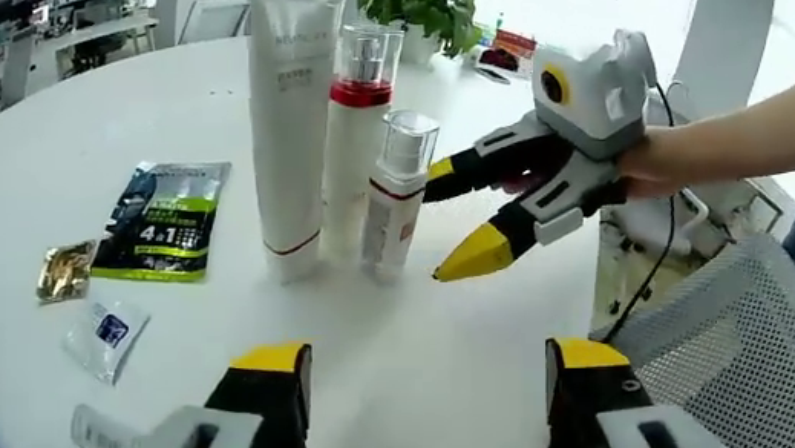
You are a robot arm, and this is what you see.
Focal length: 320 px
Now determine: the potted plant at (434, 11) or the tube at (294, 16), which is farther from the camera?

The potted plant is further.

